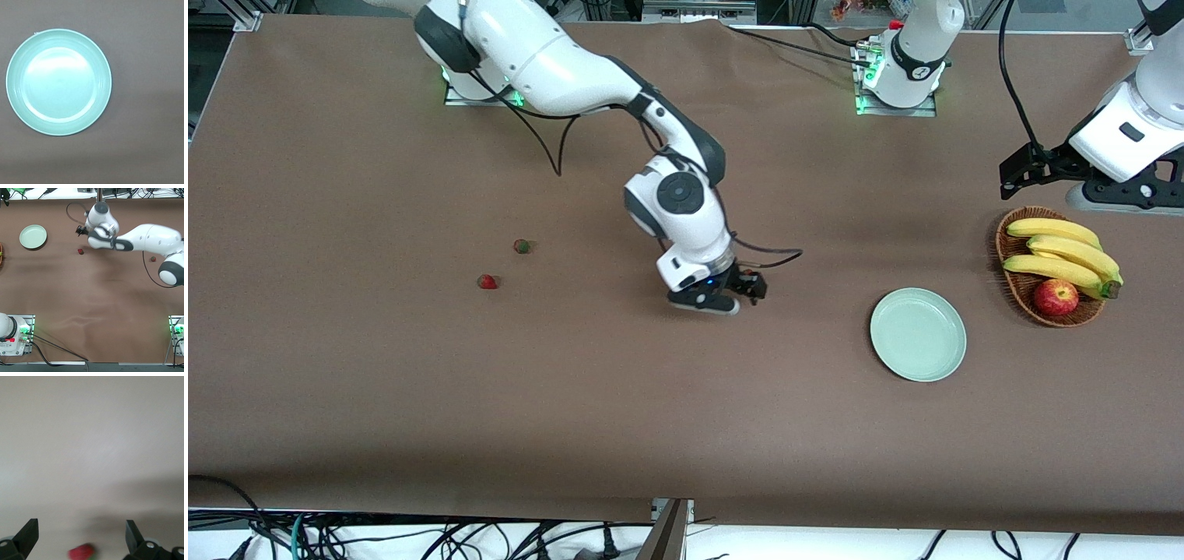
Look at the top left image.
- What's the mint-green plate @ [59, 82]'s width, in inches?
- Around 8 in, I'd say.
